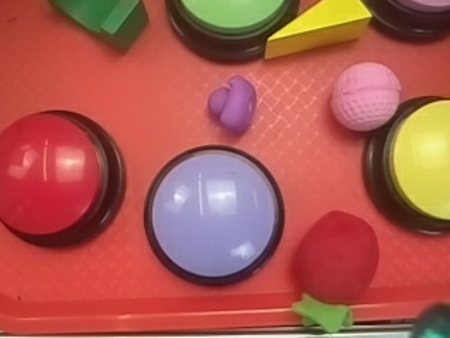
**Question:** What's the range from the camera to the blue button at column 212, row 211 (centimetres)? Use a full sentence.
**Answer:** From the viewpoint of this photo, the blue button at column 212, row 211 is 26.5 centimetres away.

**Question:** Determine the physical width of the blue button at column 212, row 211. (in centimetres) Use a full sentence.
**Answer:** From the image, the width of the blue button at column 212, row 211 is estimated at 7.8 centimetres.

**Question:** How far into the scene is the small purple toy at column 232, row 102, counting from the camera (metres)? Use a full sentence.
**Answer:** Seen from the camera, the small purple toy at column 232, row 102 lies at a depth of 0.275 metres.

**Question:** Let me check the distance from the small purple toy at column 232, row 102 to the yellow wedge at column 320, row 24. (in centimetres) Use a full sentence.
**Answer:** A straight line from the small purple toy at column 232, row 102 to the yellow wedge at column 320, row 24 would be 7.1 centimetres long.

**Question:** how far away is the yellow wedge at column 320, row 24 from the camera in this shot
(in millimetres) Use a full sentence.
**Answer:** Looking through the camera, the yellow wedge at column 320, row 24 is about 276 millimetres away.

